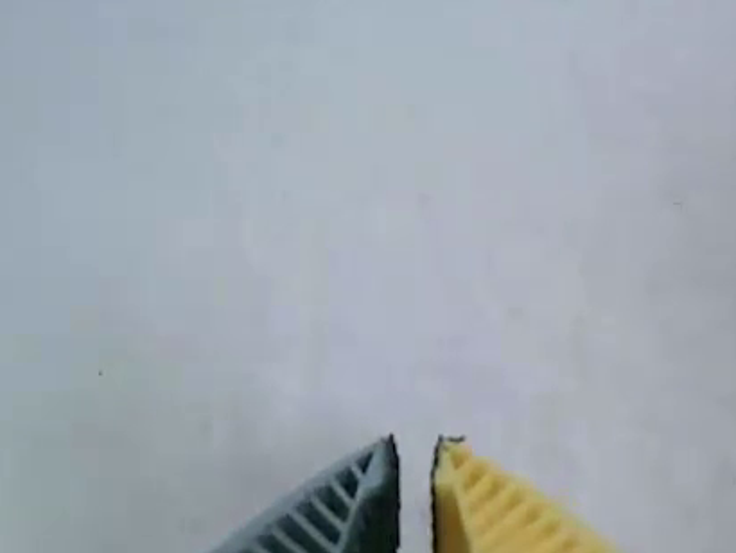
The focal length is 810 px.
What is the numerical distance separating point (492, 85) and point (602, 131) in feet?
0.122

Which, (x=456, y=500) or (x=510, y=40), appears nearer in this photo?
(x=456, y=500)

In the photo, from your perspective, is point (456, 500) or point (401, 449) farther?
point (401, 449)

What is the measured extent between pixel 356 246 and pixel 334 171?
0.028 meters

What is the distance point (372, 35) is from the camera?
0.263m

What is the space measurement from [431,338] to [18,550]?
103 mm

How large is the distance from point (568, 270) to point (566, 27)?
0.089 metres

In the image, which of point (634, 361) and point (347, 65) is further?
point (347, 65)

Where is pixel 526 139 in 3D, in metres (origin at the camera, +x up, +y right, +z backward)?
(0.038, 0.044, -0.224)

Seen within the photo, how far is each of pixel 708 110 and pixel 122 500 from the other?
17.8 cm

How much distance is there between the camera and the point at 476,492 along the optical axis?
4.56 inches

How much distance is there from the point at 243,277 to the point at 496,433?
0.081 m

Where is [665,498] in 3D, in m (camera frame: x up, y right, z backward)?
(-0.046, 0.061, -0.161)

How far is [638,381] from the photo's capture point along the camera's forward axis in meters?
0.176

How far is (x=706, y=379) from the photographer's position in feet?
0.567

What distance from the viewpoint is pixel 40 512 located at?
19.1cm

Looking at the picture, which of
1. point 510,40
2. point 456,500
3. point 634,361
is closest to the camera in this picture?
point 456,500

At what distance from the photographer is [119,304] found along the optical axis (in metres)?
0.221

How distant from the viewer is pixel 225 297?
0.706 feet

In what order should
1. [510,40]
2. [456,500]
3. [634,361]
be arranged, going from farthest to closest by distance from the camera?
1. [510,40]
2. [634,361]
3. [456,500]

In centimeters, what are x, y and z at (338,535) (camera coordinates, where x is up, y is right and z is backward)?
(-3.4, -0.4, -10.6)

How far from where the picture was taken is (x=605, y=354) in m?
0.182

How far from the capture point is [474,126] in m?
0.231
